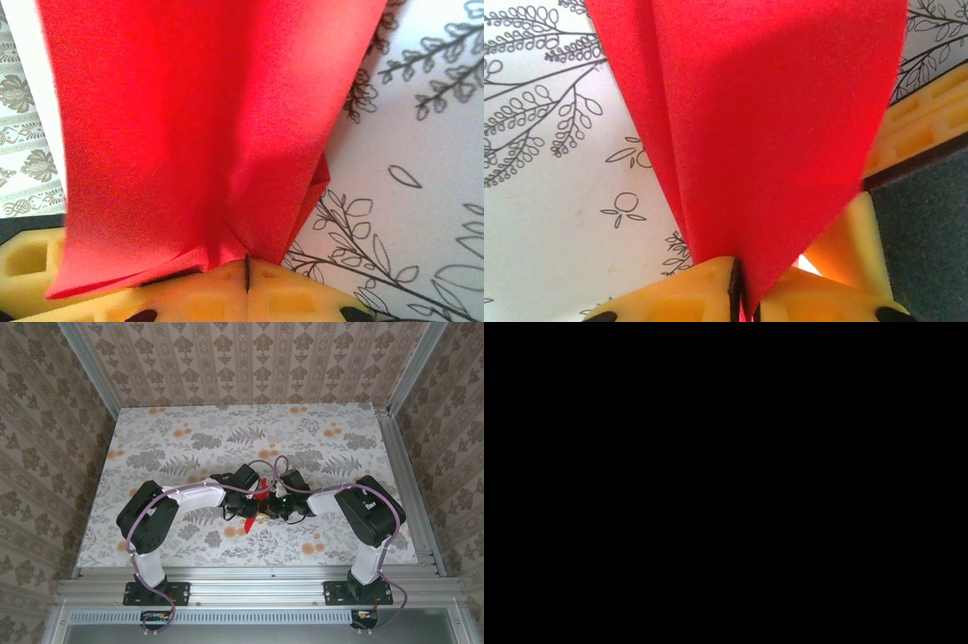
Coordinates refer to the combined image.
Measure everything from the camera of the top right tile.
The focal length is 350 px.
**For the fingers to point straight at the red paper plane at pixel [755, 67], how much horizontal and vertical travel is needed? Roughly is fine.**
2 millimeters right; 53 millimeters up.

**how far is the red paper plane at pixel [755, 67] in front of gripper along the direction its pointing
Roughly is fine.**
13 millimeters.

